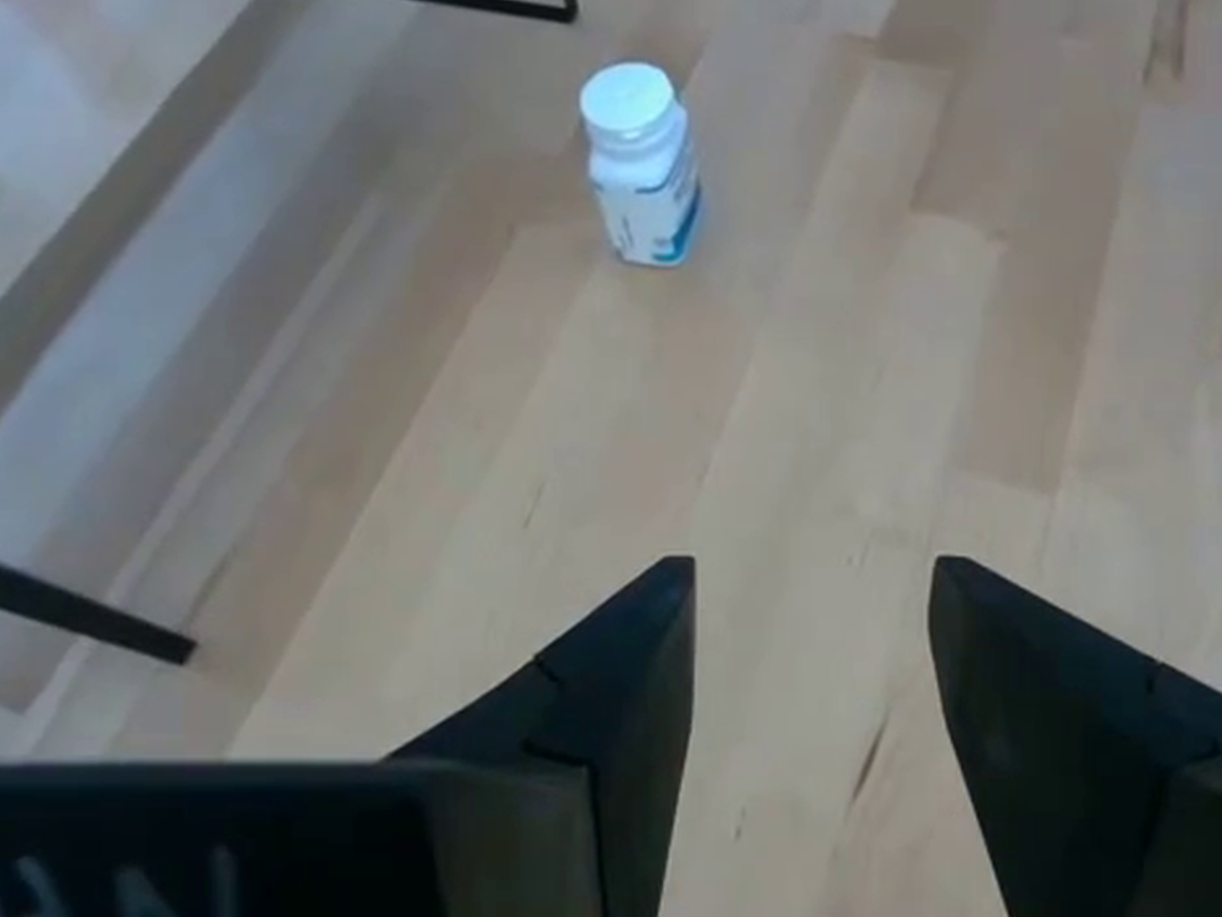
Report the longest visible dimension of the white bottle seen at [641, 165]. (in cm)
9.0 centimeters
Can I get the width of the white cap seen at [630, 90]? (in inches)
1.6 inches
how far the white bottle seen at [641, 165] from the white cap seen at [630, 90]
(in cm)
3.1 centimeters
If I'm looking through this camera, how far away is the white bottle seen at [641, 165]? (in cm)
36.0 centimeters
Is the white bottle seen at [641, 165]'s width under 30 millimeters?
no
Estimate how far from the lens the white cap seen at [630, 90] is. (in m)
0.352 meters
